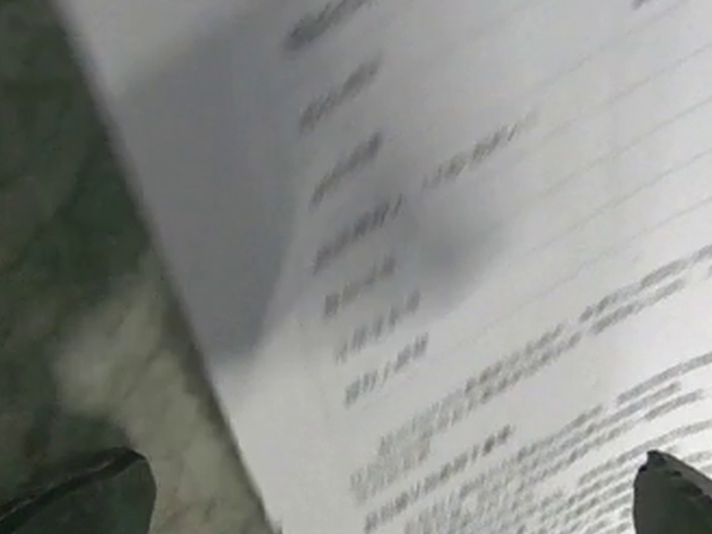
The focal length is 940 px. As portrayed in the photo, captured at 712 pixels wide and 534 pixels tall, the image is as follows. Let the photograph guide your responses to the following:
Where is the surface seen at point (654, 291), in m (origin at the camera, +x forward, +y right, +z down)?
(0.212, 0.069, 0.006)

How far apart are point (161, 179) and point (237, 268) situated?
0.021m

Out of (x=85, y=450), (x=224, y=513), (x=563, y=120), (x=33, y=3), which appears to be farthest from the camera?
(x=563, y=120)

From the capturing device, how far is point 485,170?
0.185 metres

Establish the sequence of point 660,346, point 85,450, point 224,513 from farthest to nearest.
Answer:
1. point 660,346
2. point 224,513
3. point 85,450

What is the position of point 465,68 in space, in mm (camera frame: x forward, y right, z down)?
(175, 20, -36)

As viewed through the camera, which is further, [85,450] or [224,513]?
[224,513]

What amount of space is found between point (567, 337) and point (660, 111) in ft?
0.173

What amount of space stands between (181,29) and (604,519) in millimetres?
175

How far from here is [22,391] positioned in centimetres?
13.6

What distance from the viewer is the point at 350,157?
16.6 cm

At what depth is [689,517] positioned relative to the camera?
0.372 ft

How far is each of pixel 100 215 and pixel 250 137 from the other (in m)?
0.027

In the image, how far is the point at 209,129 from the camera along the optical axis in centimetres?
14.6

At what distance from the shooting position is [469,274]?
19.1cm

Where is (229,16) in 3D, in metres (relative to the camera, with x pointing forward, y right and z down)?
(0.144, -0.018, -0.037)

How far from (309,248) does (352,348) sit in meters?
0.024

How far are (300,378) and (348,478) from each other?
0.028 meters

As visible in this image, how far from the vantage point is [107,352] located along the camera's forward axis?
0.472ft

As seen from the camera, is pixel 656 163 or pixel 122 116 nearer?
pixel 122 116

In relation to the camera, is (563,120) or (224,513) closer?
(224,513)

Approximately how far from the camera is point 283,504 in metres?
0.177

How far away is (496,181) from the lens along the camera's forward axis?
0.187 m
